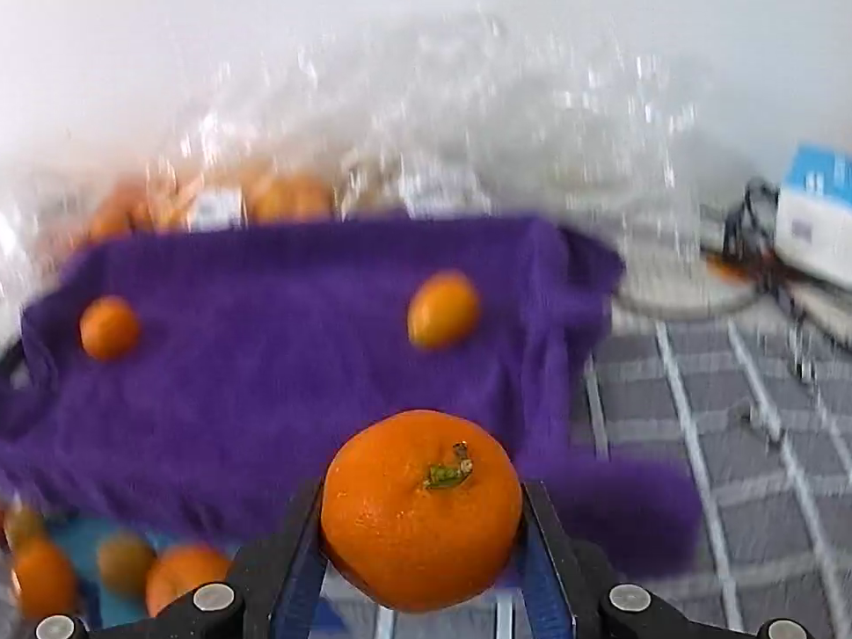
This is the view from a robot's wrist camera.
Prompt: teleop here, will the smaller oval orange fruit at pixel (x=442, y=312) fit between the pads at 2 cm open? True or false?
Response: False

Prompt: Can you see whether the large orange at pixel (x=422, y=498) or the purple towel at pixel (x=271, y=348) is farther from the camera? Use a full sentence.
Response: Depth comparison of the large orange at pixel (x=422, y=498) and the purple towel at pixel (x=271, y=348): the farther is the purple towel.

Prompt: Find the depth of the white charger box at pixel (x=833, y=213). Use a full sentence.
Response: Relative to the camera, the white charger box at pixel (x=833, y=213) sits at a depth of 27.7 cm.

Prompt: Width of the large orange at pixel (x=422, y=498) please. Use a full sentence.
Response: The real-world width of the large orange at pixel (x=422, y=498) is close to 3.8 cm.

